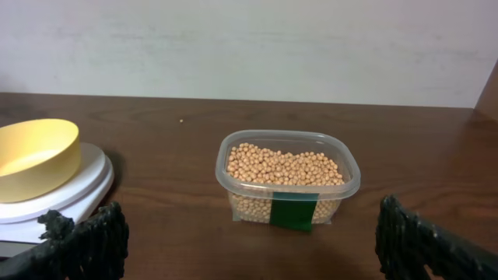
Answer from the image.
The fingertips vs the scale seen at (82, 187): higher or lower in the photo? lower
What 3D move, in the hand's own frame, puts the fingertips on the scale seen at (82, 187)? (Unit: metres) 0.196 metres to the left, 0.104 metres down, 0.173 metres forward
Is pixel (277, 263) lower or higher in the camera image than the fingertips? lower
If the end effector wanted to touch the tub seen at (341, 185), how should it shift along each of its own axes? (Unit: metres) 0.097 metres to the right, 0.080 metres down, 0.144 metres forward
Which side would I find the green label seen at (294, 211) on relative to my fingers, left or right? right
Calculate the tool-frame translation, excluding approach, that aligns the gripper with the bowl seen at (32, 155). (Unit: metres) 0.279 metres to the left, 0.084 metres down
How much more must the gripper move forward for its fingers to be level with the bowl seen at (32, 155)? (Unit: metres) 0.212 metres
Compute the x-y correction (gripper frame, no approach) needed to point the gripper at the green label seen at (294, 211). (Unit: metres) 0.051 metres to the right, 0.114 metres down
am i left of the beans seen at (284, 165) yes
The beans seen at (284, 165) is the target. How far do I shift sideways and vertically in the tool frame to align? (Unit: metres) 0.045 metres to the right, 0.088 metres down
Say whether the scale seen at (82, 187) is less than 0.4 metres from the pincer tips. yes
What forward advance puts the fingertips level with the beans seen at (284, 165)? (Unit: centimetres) 19.8 centimetres
